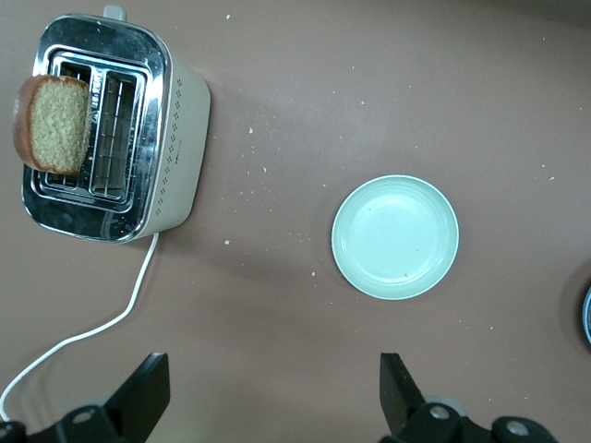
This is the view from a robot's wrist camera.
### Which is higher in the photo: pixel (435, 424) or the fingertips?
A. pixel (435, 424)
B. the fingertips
B

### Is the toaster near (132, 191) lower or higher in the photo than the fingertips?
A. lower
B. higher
B

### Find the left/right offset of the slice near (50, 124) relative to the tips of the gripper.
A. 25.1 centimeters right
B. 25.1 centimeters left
B

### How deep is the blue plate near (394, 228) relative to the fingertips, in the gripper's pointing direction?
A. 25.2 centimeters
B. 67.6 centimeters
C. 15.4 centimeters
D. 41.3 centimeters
D

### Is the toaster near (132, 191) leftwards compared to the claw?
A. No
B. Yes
B

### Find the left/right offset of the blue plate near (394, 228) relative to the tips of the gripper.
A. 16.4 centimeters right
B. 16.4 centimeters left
A

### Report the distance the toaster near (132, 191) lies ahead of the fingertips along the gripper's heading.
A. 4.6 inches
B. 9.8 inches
B

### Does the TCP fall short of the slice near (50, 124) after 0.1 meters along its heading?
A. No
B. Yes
B

